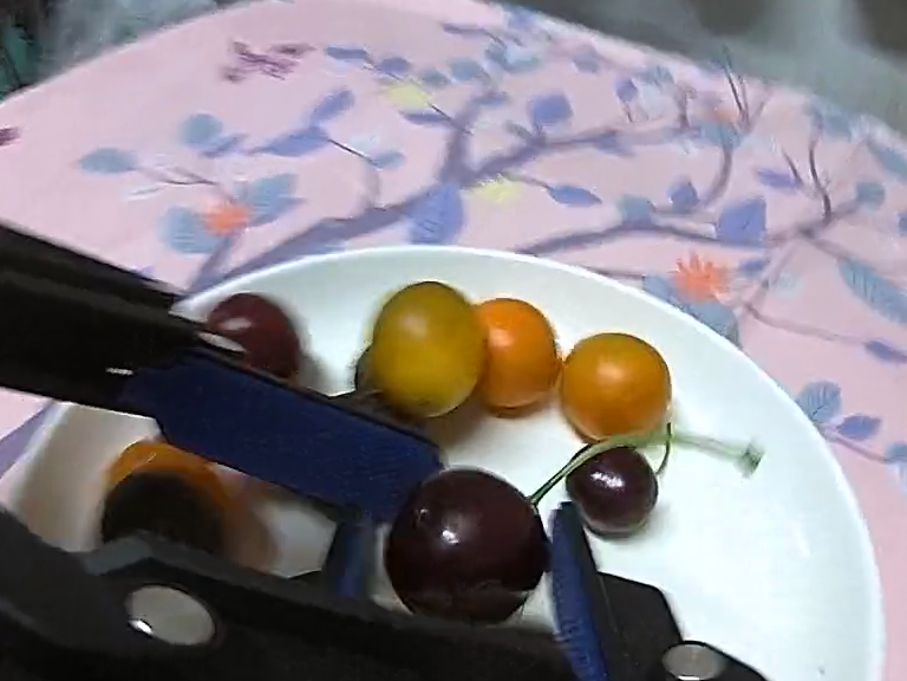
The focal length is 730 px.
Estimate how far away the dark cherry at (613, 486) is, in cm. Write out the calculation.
True size ≈ 2.6 cm
Endpoints: (595, 454), (637, 529)
Size in pixels = sqrt((637 - 595)^2 + (529 - 454)^2) = 86 px
Depth = focal length * true size / size in pixels = 730 * 2.6 / 86 = 22.1 cm
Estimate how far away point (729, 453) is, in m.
0.234
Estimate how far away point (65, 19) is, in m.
1.025
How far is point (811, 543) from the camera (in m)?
0.198
